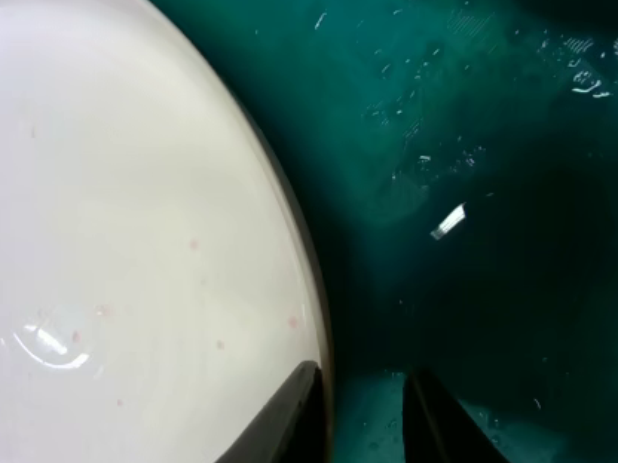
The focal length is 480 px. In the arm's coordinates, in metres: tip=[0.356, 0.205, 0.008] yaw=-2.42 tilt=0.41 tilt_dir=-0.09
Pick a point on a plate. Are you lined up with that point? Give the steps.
Plate: at (107, 319)
Going straight down, the gripper lands at: (379, 361)
Error right in the picture ≈ -0.072 m
Error up in the picture ≈ 0.002 m
Picture right, in the arm's axes = (cos(yaw), sin(yaw)) = (cos(-2.42), sin(-2.42)) = (-0.751, -0.661)
Picture up, in the arm's axes = (-sin(yaw), cos(yaw)) = (0.661, -0.751)
Move = error right * picture right + error up * picture up = -0.072 * (-0.751, -0.661) + 0.002 * (0.661, -0.751) = (0.055, 0.046) m
Target = tip + move = (0.356, 0.205) + (0.055, 0.046) = (0.411, 0.251) m
Distance to move = sqrt(0.055^2 + 0.046^2) = 0.072 m
Lined up (within 0.02 m)? 0.072 >= 0.02, so no
